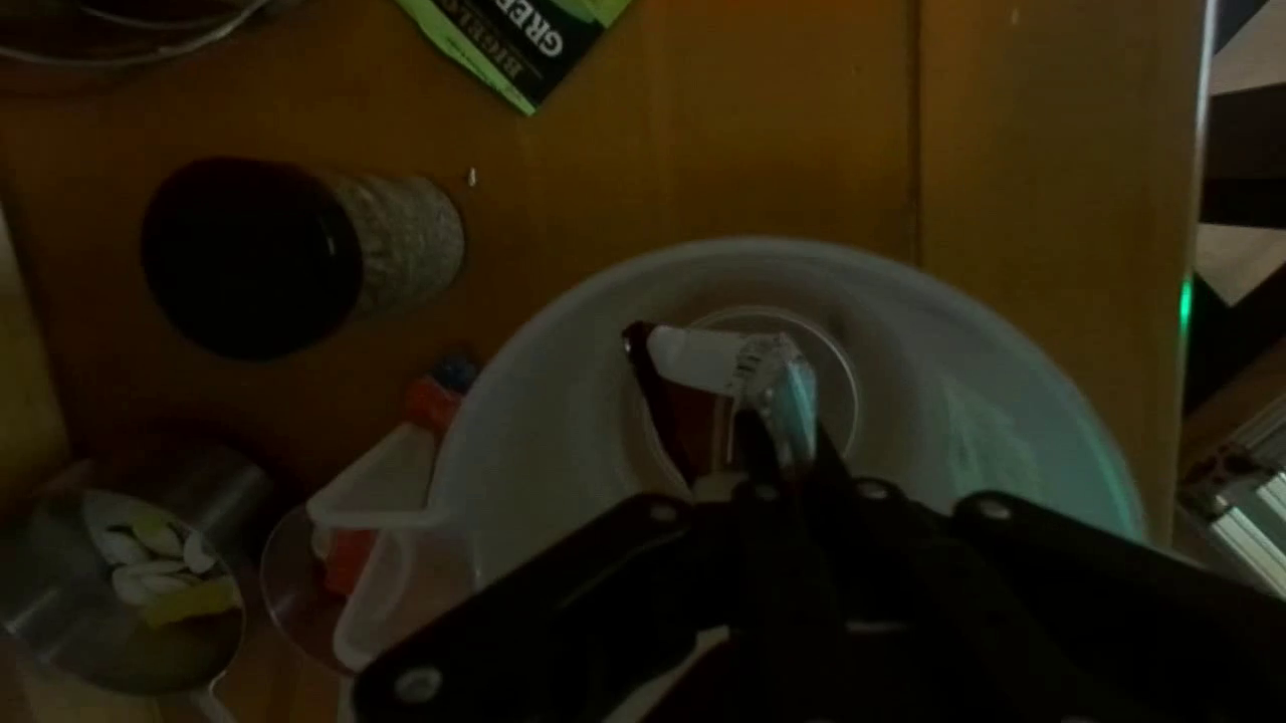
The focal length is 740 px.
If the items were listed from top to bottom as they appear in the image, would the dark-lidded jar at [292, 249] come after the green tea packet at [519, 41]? yes
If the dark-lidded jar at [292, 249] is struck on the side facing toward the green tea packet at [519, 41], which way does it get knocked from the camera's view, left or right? left
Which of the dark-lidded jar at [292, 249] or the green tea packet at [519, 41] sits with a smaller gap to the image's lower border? the dark-lidded jar
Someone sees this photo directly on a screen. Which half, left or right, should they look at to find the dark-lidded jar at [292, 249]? left
